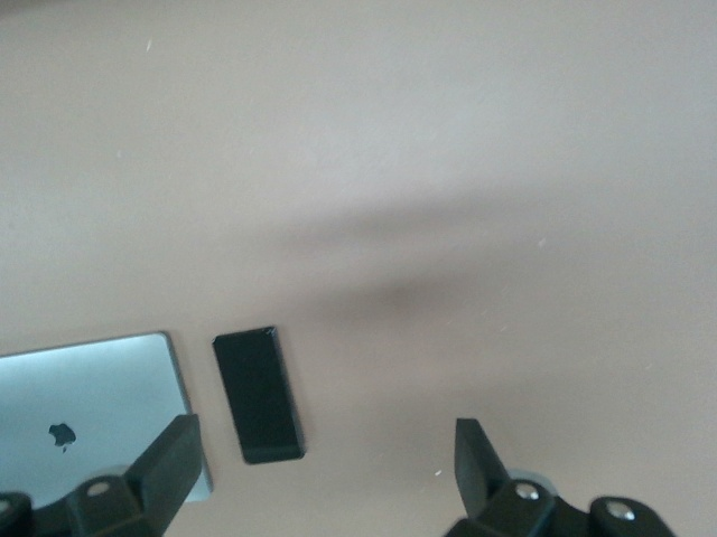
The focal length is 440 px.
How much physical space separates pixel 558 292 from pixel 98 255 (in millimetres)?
493

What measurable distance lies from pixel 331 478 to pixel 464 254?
0.304 meters

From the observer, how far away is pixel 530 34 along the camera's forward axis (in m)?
0.399

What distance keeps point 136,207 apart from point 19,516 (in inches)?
16.19

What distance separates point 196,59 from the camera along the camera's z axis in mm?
421

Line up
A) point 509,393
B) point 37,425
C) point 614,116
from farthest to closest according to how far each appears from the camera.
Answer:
point 37,425 > point 509,393 > point 614,116

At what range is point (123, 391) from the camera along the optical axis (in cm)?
49.0

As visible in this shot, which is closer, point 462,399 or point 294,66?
point 294,66

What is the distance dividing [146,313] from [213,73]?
0.872ft

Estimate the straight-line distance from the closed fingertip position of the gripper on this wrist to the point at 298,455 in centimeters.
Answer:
36.9

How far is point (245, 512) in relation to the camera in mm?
525

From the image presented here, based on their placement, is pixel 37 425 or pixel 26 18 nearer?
pixel 26 18

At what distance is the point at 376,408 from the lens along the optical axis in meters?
0.486

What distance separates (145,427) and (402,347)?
31.3 centimetres

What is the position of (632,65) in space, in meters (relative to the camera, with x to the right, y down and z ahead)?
(0.252, -0.191, 0.399)

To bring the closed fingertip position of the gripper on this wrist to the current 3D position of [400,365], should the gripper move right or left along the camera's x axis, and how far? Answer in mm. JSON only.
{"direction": "right", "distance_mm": 54}

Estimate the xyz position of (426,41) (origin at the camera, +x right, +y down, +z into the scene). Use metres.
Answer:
(0.061, -0.215, 0.406)

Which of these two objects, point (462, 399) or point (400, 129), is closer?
point (400, 129)

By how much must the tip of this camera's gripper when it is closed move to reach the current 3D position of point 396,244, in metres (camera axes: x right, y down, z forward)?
(0.046, -0.086, 0.283)

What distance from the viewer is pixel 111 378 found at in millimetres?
487

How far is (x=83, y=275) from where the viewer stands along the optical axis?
47.4 cm

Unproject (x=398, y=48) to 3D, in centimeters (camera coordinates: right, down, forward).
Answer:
(3.5, -21.0, 40.9)

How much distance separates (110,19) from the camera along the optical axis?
0.419 meters

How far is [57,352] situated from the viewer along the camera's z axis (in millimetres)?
487

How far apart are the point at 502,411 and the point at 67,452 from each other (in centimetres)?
51.1

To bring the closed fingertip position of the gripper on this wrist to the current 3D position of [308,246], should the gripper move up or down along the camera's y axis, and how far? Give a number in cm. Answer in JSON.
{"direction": "up", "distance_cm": 8.4}

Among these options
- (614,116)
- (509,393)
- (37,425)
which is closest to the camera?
(614,116)
